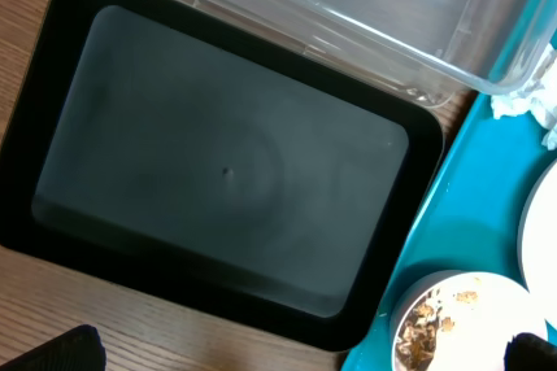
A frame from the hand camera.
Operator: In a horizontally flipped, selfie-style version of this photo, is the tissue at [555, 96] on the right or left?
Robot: left
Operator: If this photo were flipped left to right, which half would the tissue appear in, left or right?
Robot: left
